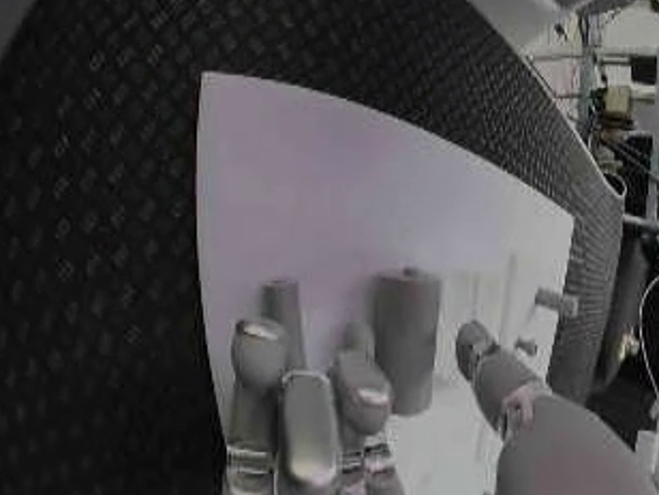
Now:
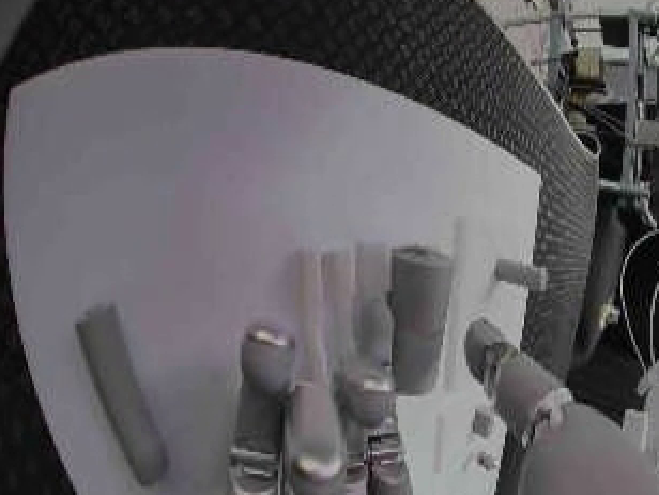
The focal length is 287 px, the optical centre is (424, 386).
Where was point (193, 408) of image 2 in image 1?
[319, 372]
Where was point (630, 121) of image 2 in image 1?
[655, 158]
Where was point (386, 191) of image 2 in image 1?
[463, 229]
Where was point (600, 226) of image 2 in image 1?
[623, 259]
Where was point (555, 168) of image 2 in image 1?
[584, 206]
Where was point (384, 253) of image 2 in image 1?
[458, 276]
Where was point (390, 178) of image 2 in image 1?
[467, 219]
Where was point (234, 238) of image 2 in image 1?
[365, 250]
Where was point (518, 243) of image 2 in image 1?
[551, 273]
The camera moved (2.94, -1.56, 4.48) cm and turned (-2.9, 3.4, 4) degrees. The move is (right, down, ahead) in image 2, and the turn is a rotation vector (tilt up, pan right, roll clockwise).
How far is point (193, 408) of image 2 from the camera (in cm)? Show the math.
Same point in image 1: (319, 372)
Lens distortion: too large to triangulate
Depth ≈ 9.2 cm
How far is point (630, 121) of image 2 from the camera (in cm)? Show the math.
Same point in image 1: (655, 158)
Lens distortion: too large to triangulate
Depth ≈ 74.5 cm
